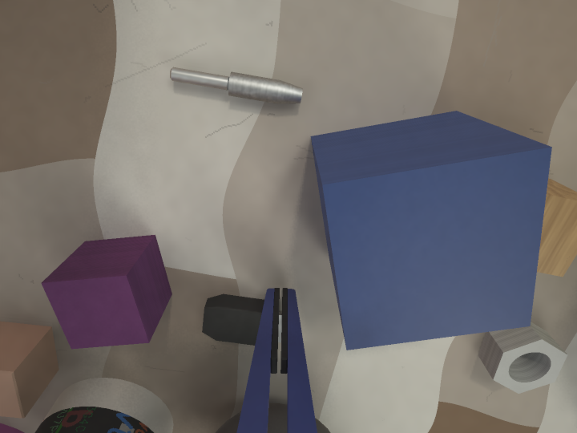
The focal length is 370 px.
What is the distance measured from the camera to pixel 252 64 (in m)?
0.114

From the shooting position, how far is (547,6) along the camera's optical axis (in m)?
0.108

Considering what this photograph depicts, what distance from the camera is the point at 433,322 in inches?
3.76

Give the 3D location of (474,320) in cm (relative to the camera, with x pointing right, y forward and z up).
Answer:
(4.8, 9.5, -2.7)

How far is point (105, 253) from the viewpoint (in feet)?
0.423

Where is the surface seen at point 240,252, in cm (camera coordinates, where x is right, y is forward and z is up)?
(-1.9, 14.2, -1.4)

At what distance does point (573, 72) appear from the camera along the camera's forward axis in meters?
0.115

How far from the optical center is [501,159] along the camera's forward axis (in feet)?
0.254

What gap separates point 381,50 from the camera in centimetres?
11.3

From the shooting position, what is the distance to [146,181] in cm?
13.0

